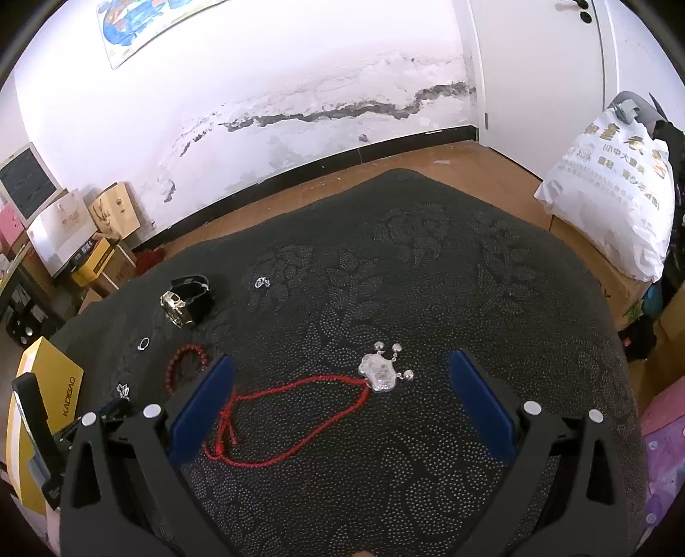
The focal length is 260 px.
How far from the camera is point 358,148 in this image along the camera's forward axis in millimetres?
1382

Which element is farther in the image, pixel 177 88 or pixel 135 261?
pixel 135 261

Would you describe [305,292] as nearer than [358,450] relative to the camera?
No

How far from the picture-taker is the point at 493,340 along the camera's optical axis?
6.81 inches

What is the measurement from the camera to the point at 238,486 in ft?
0.463

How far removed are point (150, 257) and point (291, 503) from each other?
1.654 metres

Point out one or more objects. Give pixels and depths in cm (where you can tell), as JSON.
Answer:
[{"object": "white sack", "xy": [608, 206]}, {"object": "watch", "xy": [184, 300], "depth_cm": 25.2}, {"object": "small silver earring", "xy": [260, 282], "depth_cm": 28.3}, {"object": "red cord necklace", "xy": [291, 411]}]

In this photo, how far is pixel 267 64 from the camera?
3.126 feet

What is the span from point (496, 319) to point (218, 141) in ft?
4.989

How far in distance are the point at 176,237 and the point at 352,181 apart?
1.212 metres

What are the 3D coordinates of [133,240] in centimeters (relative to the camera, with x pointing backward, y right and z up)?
(-141.2, -150.5, 29.2)

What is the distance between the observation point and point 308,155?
1.368 m

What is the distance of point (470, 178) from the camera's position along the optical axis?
111.6 cm

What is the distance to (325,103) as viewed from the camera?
1177 millimetres

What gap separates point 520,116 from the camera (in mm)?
912

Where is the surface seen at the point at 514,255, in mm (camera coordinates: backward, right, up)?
(-218, 167, 25)

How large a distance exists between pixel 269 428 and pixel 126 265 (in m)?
1.663

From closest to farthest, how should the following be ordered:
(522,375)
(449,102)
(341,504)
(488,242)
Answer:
(341,504), (522,375), (488,242), (449,102)
